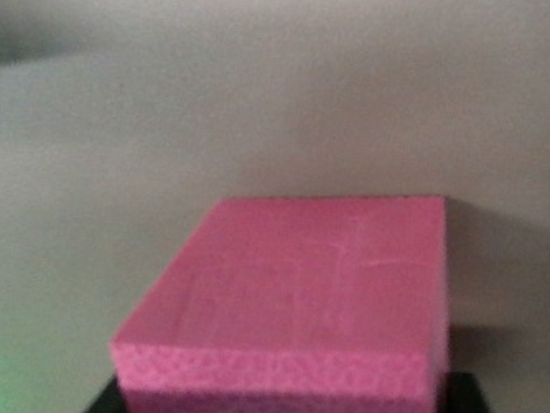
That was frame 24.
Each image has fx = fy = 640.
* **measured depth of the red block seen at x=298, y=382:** 4.5in
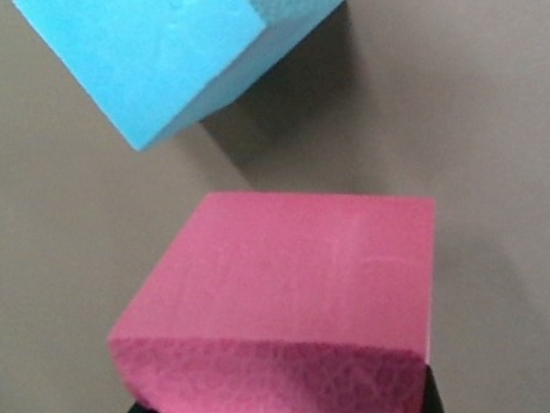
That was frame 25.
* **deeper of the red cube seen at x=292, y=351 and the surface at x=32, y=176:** the surface at x=32, y=176
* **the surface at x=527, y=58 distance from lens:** 7.4in
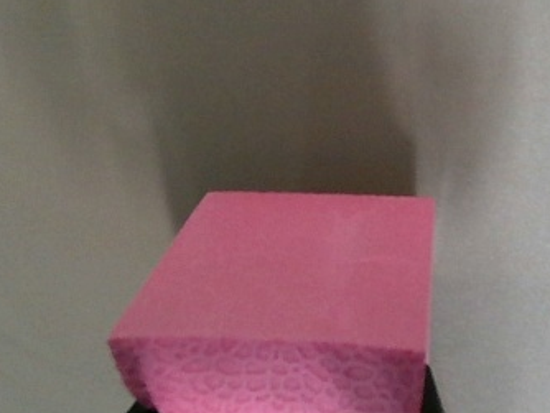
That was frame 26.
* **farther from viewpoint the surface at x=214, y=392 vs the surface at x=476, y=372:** the surface at x=476, y=372
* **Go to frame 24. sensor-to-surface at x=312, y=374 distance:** 4.4in
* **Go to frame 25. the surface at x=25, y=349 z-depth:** 14.3in
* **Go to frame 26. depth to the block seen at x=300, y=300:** 5.0in
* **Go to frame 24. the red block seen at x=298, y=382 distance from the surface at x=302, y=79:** 2.8in
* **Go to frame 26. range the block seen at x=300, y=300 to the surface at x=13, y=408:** 7.8in
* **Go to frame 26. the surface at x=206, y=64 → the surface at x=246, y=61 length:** 0.5in
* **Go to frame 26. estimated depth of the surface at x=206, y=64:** 7.2in
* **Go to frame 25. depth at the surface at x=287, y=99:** 9.1in
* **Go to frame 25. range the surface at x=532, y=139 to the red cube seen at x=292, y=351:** 4.8in
